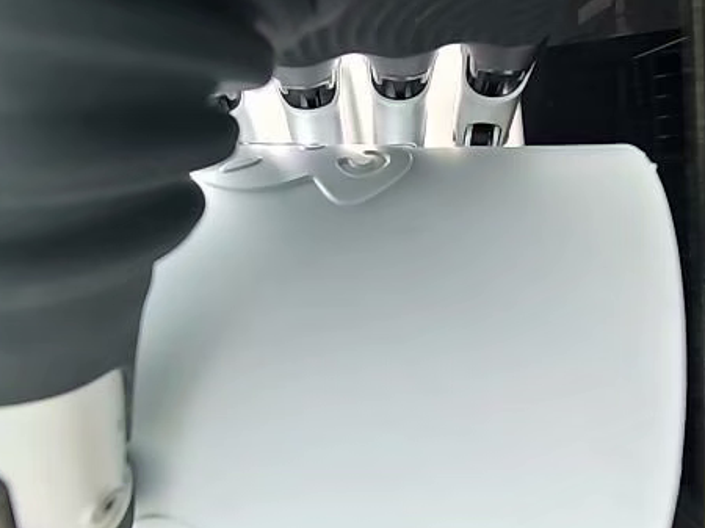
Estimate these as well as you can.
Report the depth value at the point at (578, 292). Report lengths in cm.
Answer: About 8.2 cm from the camera.
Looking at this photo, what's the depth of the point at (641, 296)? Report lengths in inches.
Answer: Around 3.2 in.
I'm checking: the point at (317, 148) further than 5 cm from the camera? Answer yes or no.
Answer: Yes
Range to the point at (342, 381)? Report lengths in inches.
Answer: Depth: 3.4 in.
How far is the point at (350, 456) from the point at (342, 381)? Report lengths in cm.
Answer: That's roughly 1.3 cm.
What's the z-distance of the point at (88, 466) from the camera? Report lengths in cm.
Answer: Maybe 7.7 cm.
